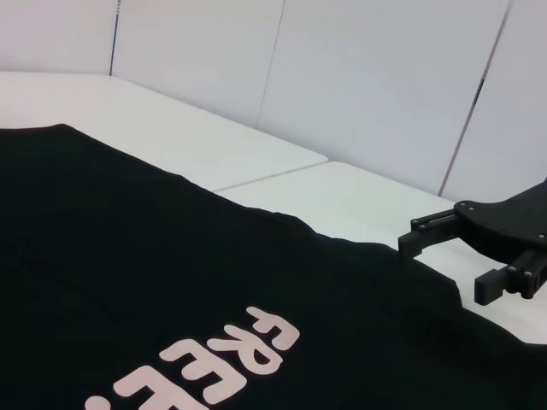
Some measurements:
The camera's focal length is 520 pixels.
The depth of the point at (380, 124) is 85.1 cm.
From the camera's viewpoint, the closer of the point at (98, 327) and the point at (309, 161) is the point at (98, 327).
The point at (437, 206) and the point at (309, 161) are 20.9 cm apart.
